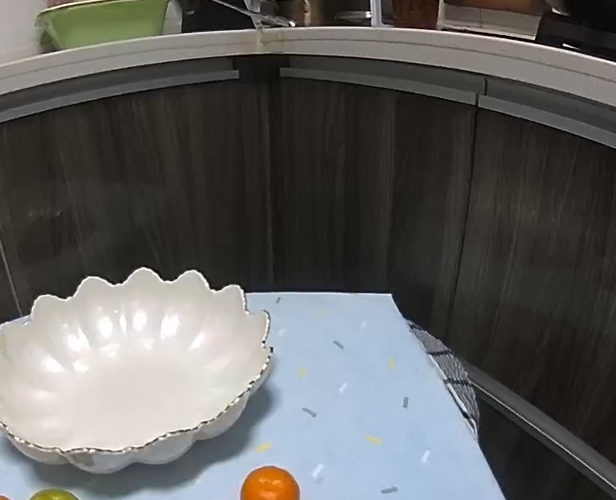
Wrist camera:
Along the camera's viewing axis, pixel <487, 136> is 50.4cm out.
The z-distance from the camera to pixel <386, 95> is 60.0cm.
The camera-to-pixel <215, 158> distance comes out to 76.8cm.
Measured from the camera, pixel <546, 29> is 59.5cm away.
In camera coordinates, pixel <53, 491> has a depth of 30.0cm.
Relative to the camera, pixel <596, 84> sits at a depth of 37.3cm.
